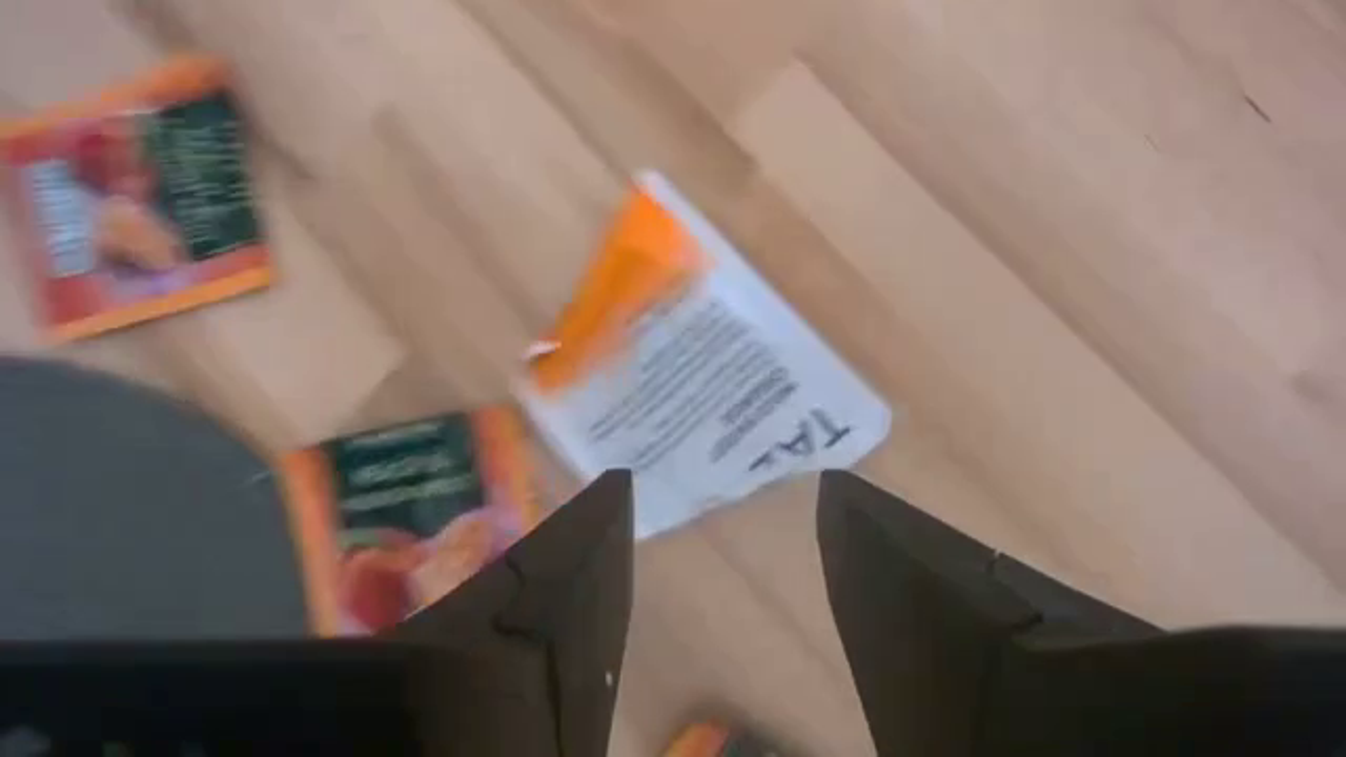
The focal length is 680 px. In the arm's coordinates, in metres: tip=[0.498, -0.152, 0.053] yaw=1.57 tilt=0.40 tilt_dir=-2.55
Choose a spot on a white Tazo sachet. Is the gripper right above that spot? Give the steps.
White Tazo sachet: pixel (684, 387)
Spot straight below the gripper: (762, 455)
Gap right in the picture ≈ -0.018 m
Gap up in the picture ≈ 0.016 m
Picture right, in the arm's axes = (cos(yaw), sin(yaw)) = (cos(1.57), sin(1.57)) = (0.001, 1.000)
Picture up, in the arm's axes = (-sin(yaw), cos(yaw)) = (-1.000, 0.001)
Move = gap right × picture right + gap up × picture up = -0.018 × (0.001, 1.000) + 0.016 × (-1.000, 0.001) = (-0.016, -0.018) m
New position = tip + move = (0.498, -0.152) + (-0.016, -0.018) = (0.482, -0.170) m
Distance to move = √((-0.016)² + (-0.018)²) = 0.024 m
Lined up (within 0.02 m)? 0.024 ≥ 0.02, so no
